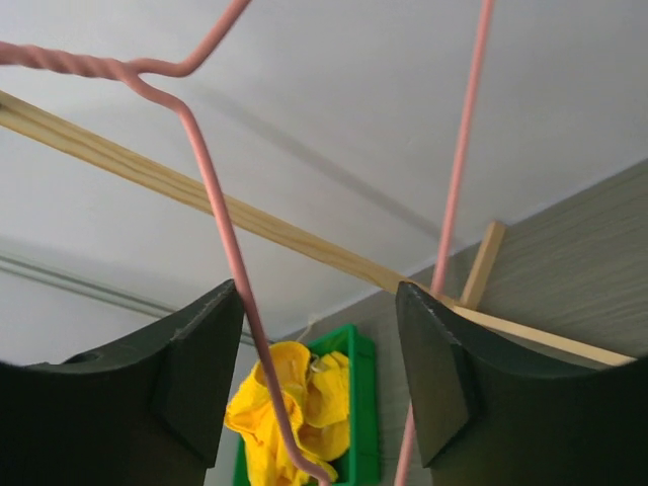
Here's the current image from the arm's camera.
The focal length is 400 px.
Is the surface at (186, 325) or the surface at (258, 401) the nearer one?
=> the surface at (186, 325)
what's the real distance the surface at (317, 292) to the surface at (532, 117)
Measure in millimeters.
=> about 492 millimetres
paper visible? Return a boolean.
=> false
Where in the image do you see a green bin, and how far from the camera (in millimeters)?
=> (363, 406), 594 millimetres
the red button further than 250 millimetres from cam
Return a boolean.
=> There isn't a red button in this view.
